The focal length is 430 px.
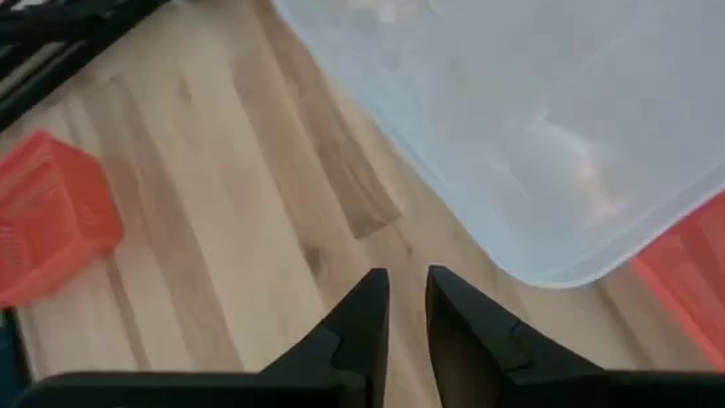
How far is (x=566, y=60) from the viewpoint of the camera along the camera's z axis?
0.928ft

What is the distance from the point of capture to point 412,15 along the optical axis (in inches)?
12.79

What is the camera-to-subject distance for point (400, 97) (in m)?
0.322

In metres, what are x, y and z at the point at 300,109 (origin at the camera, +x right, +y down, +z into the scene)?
(-0.050, -0.076, 0.350)

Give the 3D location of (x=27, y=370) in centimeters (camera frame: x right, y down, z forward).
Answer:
(-33.7, 16.7, 42.7)

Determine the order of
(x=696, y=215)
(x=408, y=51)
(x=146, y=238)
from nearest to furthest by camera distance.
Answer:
(x=696, y=215)
(x=408, y=51)
(x=146, y=238)

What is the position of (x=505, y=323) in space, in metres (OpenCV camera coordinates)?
(0.024, 0.021, 0.073)

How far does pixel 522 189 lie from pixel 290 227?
176mm

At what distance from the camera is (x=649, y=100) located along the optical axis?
0.851 ft

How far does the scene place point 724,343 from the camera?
0.237m

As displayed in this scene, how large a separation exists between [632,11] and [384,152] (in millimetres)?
183

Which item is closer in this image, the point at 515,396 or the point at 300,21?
the point at 515,396

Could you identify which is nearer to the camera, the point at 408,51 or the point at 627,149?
the point at 627,149

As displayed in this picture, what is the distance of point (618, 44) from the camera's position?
27.0 centimetres

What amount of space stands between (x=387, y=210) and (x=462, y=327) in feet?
0.797

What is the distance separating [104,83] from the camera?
43.1 cm

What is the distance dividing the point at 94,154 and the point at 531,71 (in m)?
0.405

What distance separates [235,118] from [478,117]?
0.204 metres

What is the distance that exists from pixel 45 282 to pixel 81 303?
37mm

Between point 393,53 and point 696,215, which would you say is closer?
point 696,215

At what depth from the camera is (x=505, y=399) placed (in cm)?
5.8

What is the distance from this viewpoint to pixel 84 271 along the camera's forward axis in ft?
1.360

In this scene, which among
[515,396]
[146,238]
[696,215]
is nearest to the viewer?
[515,396]
